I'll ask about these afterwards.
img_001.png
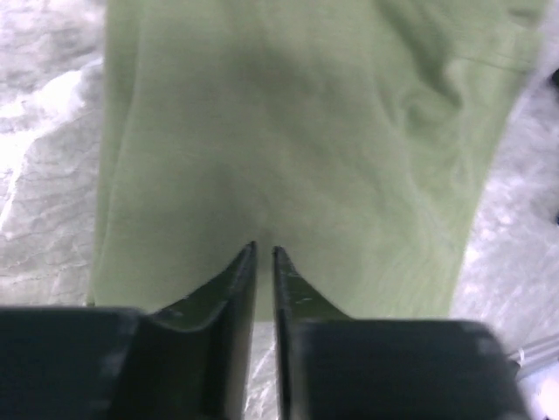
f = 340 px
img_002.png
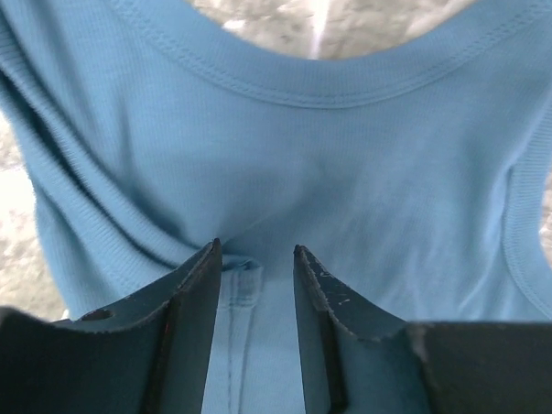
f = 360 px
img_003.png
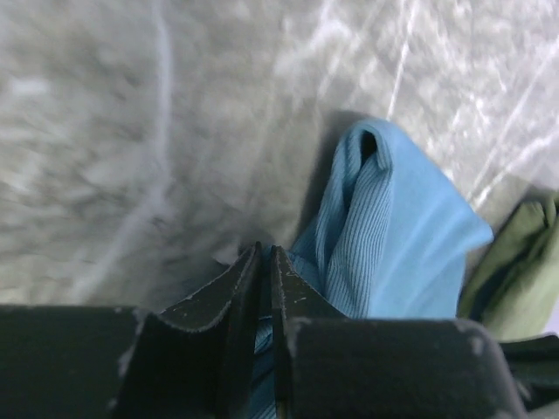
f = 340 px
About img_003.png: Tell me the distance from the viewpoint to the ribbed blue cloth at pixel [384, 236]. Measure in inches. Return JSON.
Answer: {"result_in": 5.8}
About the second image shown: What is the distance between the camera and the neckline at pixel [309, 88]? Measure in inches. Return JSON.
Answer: {"result_in": 5.8}
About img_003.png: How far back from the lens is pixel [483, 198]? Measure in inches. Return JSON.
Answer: {"result_in": 11.0}
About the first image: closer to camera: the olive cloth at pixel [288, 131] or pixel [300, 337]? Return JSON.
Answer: {"result": "pixel [300, 337]"}
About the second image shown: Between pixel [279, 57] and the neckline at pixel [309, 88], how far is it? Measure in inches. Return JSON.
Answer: {"result_in": 0.7}
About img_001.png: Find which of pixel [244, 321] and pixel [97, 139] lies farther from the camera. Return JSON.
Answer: {"result": "pixel [97, 139]"}
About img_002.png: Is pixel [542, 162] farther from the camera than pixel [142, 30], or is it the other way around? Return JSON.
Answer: {"result": "pixel [542, 162]"}
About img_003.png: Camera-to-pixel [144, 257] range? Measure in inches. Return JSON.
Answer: {"result_in": 4.8}
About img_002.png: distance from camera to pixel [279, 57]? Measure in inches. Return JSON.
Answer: {"result_in": 5.6}
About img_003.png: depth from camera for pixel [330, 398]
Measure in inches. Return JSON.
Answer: {"result_in": 1.2}
